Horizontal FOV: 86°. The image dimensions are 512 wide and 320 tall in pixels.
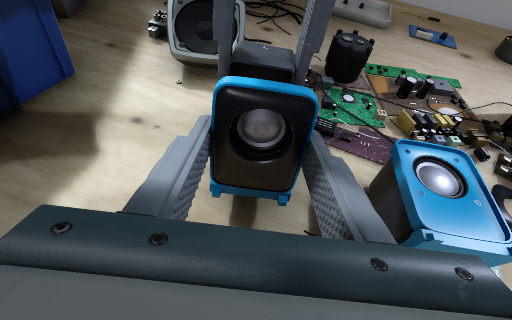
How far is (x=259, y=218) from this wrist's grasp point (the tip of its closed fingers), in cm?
7.3

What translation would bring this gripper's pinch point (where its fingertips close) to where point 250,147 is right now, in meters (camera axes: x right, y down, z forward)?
(-0.006, 0.008, -0.011)

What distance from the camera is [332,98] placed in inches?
14.31

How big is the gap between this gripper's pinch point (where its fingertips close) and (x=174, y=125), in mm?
128

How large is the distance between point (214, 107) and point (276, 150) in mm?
54

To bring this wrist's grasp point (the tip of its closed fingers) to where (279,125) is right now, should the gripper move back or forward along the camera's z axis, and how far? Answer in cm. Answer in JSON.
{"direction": "back", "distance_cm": 2.2}

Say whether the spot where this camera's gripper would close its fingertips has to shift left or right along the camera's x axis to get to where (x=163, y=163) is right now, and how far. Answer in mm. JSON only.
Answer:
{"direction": "left", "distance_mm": 44}

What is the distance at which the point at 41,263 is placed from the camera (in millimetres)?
60

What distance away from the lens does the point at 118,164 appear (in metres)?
0.254

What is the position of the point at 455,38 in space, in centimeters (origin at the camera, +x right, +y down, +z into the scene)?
(40.9, -24.9, 56.6)

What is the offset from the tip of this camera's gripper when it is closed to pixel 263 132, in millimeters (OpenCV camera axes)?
(3, -1, -22)

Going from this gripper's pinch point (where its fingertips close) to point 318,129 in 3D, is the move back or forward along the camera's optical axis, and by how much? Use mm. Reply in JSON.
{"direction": "forward", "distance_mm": 103}

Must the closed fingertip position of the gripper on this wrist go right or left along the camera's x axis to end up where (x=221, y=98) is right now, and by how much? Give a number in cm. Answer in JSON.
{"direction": "left", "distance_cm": 2.2}

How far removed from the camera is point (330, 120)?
320mm

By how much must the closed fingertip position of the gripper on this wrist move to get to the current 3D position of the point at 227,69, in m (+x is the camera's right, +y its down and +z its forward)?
(-0.026, -0.061, 0.031)

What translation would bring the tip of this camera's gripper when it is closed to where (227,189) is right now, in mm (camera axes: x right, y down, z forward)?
(-24, 40, 10)

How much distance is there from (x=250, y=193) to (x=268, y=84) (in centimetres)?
9.2

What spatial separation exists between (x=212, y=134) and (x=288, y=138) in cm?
5.2

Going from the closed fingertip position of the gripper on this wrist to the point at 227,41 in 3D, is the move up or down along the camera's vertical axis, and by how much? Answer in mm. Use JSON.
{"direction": "up", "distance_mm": 84}

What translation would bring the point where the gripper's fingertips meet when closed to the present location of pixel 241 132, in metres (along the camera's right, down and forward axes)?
(-0.012, -0.002, -0.016)
